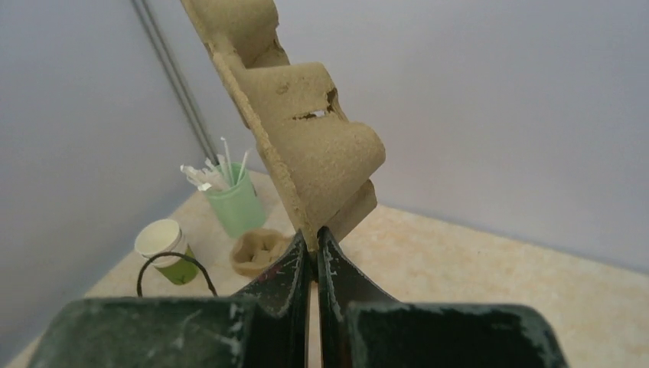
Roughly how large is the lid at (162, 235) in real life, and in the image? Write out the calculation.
Actual span ≈ 9.1 cm
Endpoints: (135, 245), (179, 229)
Span in pixels = √((179 - 135)² + (245 - 229)²) = 47 px
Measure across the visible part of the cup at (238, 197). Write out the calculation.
Actual span ≈ 9.9 cm
Endpoints: (214, 210), (254, 190)
Span in pixels = √((254 - 214)² + (210 - 190)²) = 45 px
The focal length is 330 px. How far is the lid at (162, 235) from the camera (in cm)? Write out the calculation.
Distance from the camera = focal length · actual span / span in pixels = 330 · 9.1 / 47 = 63.9 cm
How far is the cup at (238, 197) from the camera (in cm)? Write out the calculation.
Distance from the camera = focal length · actual span / span in pixels = 330 · 9.9 / 45 = 72.6 cm
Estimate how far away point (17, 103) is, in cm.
61.8
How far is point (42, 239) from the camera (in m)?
0.707
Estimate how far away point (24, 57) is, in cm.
61.1
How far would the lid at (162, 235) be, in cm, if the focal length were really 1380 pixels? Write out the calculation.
Distance from the camera = focal length · actual span / span in pixels = 1380 · 9.1 / 47 = 267.2 cm
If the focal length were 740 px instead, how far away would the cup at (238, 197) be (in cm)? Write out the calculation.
Distance from the camera = focal length · actual span / span in pixels = 740 · 9.9 / 45 = 162.8 cm
